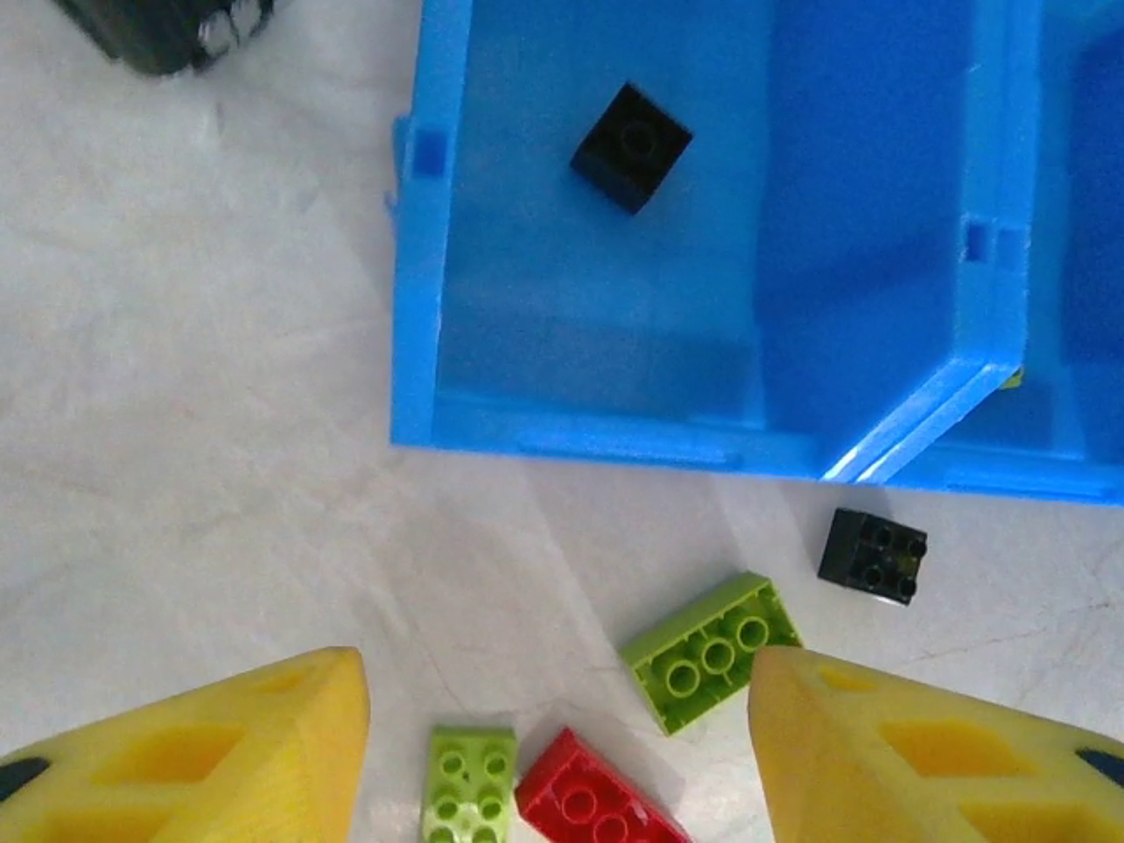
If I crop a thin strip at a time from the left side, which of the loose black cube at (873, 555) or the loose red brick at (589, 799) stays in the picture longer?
the loose black cube

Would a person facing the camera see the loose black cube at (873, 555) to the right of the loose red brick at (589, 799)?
no

